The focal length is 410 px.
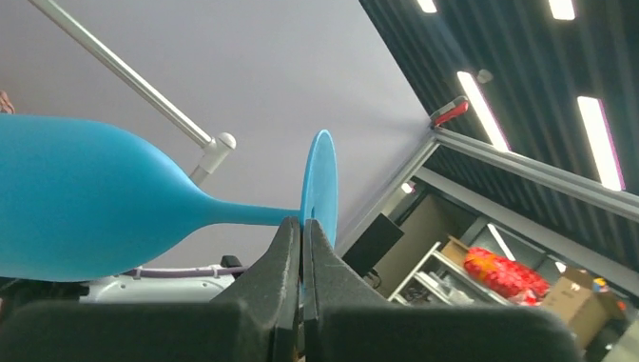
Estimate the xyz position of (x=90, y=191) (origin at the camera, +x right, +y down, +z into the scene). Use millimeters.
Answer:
(-74, 4, 129)

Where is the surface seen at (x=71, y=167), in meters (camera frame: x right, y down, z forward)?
(-0.080, -0.004, 0.130)

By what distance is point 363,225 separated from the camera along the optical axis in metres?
1.09

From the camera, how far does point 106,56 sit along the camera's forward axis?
0.49 metres

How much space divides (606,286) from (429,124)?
5701 mm

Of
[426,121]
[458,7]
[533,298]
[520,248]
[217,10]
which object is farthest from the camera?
[520,248]

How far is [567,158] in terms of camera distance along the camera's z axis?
13.262ft

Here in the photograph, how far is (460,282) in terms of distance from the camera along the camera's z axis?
6.33m

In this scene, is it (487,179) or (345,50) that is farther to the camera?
(487,179)

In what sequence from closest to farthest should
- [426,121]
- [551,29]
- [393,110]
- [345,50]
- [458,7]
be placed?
1. [345,50]
2. [393,110]
3. [426,121]
4. [551,29]
5. [458,7]

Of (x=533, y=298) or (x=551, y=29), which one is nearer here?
(x=551, y=29)

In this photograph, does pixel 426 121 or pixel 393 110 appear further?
pixel 426 121

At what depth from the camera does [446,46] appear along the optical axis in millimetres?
3938

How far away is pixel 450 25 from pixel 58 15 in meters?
3.67

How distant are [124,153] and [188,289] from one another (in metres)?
0.38

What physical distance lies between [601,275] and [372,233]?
569.0 cm

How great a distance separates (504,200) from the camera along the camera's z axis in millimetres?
6185

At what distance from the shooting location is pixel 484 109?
4397mm

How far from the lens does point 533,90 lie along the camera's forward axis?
348.9 centimetres

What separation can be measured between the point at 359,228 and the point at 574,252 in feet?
19.50

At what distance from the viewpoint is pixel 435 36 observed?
155.04 inches

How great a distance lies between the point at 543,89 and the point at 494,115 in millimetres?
986

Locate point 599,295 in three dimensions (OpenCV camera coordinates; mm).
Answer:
(3607, 1476, 5325)
